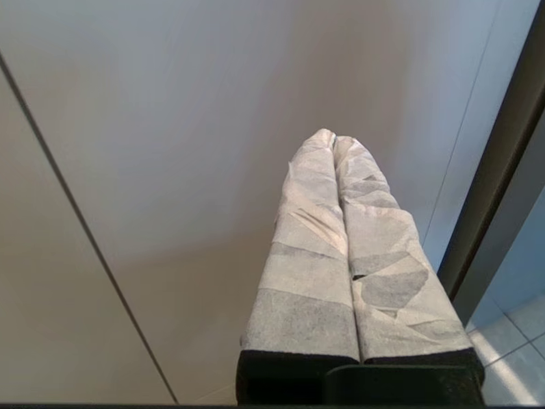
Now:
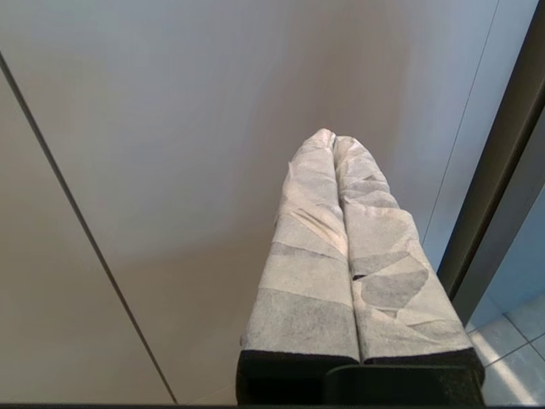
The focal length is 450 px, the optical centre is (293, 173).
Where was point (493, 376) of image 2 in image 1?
[494, 376]
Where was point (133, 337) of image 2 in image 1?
[134, 338]
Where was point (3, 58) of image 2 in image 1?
[3, 60]
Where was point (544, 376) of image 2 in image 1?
out of view
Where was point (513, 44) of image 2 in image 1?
[514, 44]
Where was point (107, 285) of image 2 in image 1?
[107, 286]
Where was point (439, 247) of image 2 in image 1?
[439, 247]
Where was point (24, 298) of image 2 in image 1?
[25, 299]
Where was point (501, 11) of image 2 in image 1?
[503, 11]
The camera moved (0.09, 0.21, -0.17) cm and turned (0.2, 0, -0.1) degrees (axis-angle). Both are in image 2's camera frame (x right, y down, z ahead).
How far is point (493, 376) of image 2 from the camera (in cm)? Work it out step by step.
Match in image 1: (494, 376)
Lens distortion: small
Without the rotation = (494, 376) rotated by (-0.2, 0, 0.1) degrees = (494, 378)
Disparity in y = 378 − 376 = 2 px, too small to triangulate
Estimated depth ≈ 92.0 cm
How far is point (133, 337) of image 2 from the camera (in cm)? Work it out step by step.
Match in image 1: (134, 338)
Lens distortion: small
Without the rotation = (134, 338) rotated by (-0.2, 0, 0.1) degrees = (134, 340)
Disparity in y = 340 − 337 = 3 px, too small to triangulate
Estimated depth ≈ 55.9 cm
